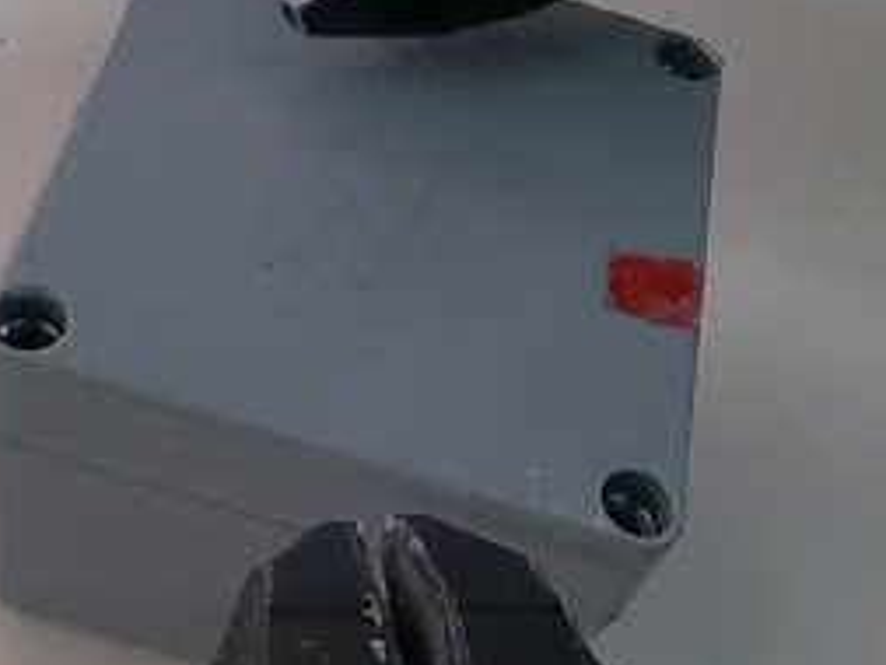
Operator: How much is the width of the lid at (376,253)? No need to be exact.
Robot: My estimate is 7 centimetres.
